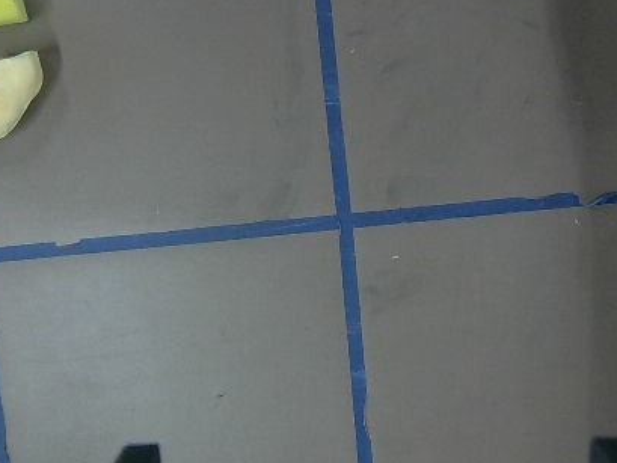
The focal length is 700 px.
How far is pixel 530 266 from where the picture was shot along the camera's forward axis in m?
0.459

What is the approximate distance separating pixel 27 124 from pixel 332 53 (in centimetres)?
20.3

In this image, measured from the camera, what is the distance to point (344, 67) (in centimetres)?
44.3

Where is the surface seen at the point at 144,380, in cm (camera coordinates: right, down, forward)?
(-11.0, 10.0, 47.7)

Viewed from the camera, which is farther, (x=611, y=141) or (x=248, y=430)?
(x=248, y=430)

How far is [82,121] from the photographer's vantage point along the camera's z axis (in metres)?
0.453

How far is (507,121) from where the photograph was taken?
0.445 meters

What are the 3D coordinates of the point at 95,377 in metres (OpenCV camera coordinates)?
(-0.143, 0.098, 0.477)

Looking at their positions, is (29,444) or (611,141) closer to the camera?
(611,141)

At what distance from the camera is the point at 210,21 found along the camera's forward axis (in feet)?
1.447

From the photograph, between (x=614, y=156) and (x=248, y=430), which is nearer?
(x=614, y=156)

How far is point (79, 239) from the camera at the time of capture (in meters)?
0.464

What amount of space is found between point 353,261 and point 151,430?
0.179 meters

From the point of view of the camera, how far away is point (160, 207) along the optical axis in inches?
18.08

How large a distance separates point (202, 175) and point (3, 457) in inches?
9.37

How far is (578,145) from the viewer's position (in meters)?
0.446

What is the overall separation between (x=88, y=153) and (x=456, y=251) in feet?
0.817

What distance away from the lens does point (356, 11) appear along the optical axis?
1.435 ft

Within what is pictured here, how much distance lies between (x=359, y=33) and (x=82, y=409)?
311mm

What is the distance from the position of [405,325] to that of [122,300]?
0.188 meters

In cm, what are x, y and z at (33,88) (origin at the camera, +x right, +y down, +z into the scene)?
(-17.2, -9.0, 43.8)
